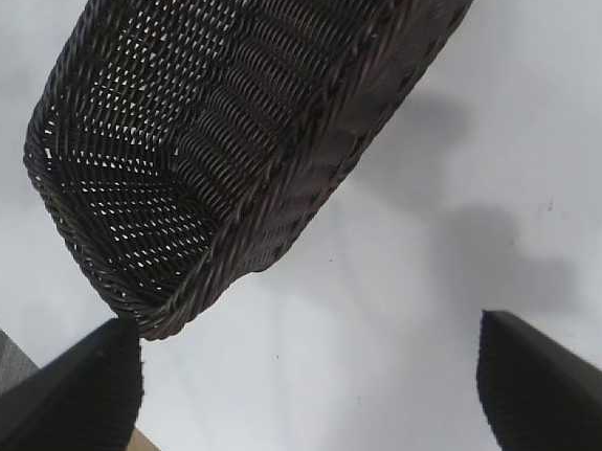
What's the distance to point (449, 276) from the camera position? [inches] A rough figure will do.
10 in
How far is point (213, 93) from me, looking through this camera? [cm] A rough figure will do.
35 cm
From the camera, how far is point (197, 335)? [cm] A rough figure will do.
35 cm
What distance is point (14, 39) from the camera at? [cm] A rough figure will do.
52 cm
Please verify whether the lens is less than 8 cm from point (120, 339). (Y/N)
N
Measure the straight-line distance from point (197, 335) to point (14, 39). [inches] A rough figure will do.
15 in
